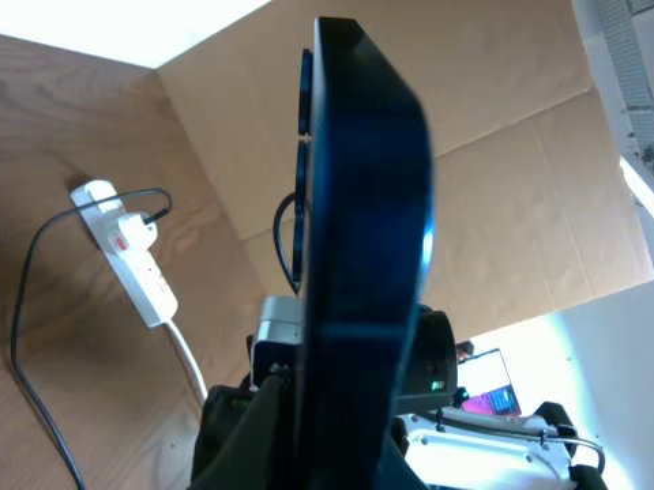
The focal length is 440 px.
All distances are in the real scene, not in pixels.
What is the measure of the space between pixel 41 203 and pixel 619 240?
0.99m

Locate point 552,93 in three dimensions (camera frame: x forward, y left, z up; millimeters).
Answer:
(830, -421, 284)

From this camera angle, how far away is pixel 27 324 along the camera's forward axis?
1.392 ft

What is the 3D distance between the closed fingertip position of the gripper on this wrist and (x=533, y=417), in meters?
0.38

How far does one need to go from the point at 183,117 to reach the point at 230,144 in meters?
0.12

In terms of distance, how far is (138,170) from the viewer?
0.72 m

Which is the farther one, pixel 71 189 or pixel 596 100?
pixel 596 100

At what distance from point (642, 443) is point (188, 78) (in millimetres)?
4404

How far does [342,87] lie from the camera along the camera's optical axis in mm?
55

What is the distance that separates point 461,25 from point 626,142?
3.18 metres

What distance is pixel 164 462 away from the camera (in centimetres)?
52.1

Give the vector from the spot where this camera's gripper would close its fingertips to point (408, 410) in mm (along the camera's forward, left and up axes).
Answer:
(212, -59, -81)

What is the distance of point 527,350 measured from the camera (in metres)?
3.54

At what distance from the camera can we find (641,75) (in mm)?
2910

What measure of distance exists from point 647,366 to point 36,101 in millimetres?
4246

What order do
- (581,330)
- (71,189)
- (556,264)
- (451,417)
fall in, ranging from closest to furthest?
(451,417), (71,189), (556,264), (581,330)

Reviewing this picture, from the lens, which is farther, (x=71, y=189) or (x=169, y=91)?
(x=169, y=91)

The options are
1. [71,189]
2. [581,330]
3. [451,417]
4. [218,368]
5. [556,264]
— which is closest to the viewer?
[451,417]

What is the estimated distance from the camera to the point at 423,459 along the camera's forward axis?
341mm

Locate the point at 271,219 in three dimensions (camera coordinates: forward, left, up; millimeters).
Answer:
(981, 122, 56)

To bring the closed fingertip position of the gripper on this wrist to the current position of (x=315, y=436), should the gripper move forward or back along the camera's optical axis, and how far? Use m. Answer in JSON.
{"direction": "back", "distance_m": 0.034}

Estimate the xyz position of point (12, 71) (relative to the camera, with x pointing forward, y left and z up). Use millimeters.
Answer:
(540, 393, 217)

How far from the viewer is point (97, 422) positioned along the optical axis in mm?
454

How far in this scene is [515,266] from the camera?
0.93 metres

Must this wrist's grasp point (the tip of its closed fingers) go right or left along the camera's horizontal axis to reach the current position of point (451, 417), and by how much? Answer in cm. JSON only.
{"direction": "right", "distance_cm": 10.5}

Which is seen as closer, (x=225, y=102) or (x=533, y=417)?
(x=533, y=417)

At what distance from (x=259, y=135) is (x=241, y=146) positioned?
0.154 feet
